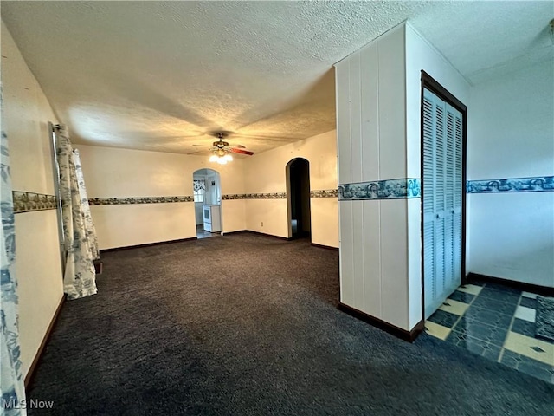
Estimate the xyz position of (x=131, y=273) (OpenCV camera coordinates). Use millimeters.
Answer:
(-2250, 1008, 3467)

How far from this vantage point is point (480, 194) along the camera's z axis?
2.66 metres

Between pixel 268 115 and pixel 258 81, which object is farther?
pixel 268 115

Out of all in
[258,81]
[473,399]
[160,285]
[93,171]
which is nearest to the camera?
[473,399]

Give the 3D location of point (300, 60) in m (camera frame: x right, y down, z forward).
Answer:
(0.21, -1.32, 2.01)

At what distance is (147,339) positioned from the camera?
5.98ft

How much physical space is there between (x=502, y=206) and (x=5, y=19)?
456 centimetres

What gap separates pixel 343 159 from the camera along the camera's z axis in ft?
6.73

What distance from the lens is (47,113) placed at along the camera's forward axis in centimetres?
253

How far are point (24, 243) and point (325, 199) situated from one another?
164 inches

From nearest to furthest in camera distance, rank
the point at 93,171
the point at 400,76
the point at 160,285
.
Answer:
the point at 400,76 < the point at 160,285 < the point at 93,171

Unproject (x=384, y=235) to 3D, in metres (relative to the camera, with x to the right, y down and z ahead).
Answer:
(0.86, 0.22, 1.79)

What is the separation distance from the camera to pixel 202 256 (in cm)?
431

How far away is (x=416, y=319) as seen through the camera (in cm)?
176

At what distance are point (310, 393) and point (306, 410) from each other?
0.36 ft

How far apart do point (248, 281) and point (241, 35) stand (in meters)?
2.60

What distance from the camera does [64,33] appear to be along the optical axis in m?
1.58

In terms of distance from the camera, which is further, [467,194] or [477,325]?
[467,194]

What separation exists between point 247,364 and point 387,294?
1.18 m

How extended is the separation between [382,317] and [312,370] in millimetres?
767

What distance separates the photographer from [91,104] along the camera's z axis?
277 cm

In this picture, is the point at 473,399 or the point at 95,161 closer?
the point at 473,399

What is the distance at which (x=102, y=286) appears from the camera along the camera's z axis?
2979mm
